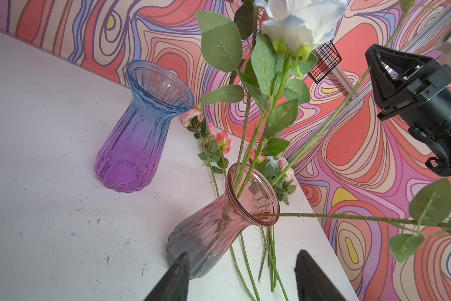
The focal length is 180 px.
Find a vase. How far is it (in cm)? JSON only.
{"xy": [129, 156], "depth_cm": 31.2}
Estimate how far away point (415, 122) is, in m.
0.264
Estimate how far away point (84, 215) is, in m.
0.301
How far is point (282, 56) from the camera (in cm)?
20.3
